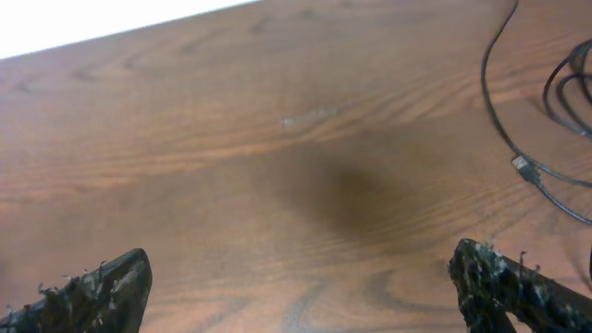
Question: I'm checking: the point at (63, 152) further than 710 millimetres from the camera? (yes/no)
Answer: no

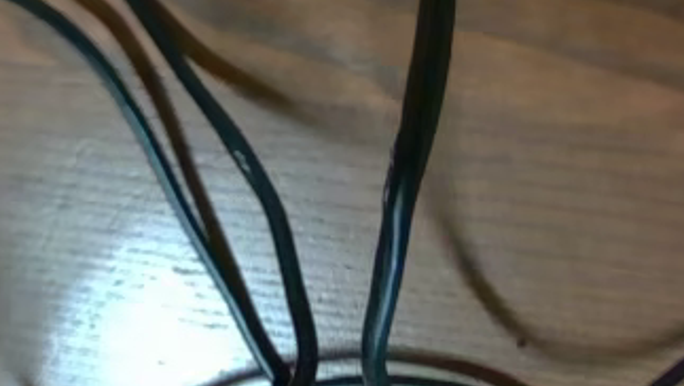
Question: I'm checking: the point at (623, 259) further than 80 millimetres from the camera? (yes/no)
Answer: yes

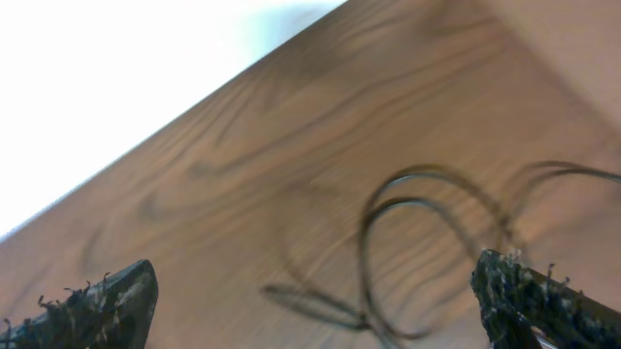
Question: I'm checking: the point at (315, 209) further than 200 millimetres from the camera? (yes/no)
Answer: yes

